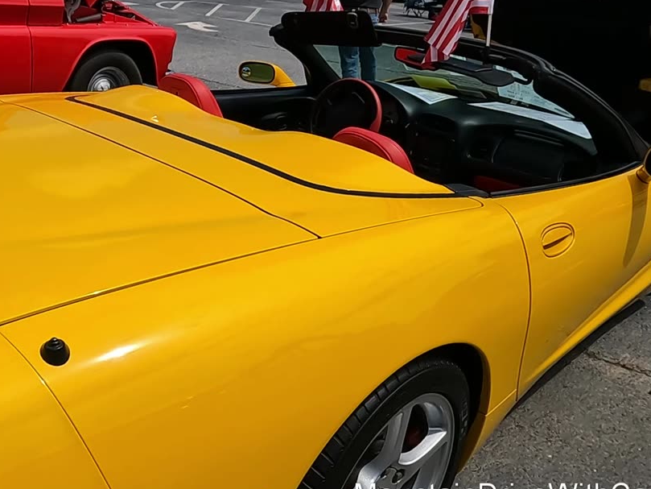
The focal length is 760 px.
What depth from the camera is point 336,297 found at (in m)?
1.56

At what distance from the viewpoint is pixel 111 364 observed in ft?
4.00

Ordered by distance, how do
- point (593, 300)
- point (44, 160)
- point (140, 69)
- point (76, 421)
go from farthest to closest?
point (140, 69)
point (593, 300)
point (44, 160)
point (76, 421)

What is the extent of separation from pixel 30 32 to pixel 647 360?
4.43 meters

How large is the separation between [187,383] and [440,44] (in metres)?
1.89

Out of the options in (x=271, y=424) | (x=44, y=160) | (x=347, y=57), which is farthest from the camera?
(x=347, y=57)

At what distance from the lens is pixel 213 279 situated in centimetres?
145

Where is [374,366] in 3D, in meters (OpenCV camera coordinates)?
(0.10, 0.26, 1.61)

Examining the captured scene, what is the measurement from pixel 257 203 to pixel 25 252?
0.58 m

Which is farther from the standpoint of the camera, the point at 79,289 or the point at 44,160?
the point at 44,160

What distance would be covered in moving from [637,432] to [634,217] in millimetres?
755

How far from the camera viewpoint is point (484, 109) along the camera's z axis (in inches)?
122

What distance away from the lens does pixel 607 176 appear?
99.3 inches

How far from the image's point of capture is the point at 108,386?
120 centimetres

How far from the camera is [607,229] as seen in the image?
7.98 feet

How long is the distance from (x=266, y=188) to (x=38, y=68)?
4.11m

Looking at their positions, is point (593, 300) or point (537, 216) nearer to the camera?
point (537, 216)

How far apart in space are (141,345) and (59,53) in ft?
15.6

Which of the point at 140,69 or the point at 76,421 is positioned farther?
the point at 140,69

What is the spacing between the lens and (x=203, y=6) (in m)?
15.4

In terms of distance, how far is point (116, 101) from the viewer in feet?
8.66

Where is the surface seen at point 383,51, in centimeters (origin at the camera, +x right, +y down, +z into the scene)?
(24, -79, 314)

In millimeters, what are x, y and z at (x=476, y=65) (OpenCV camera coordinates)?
(550, -654, 2811)
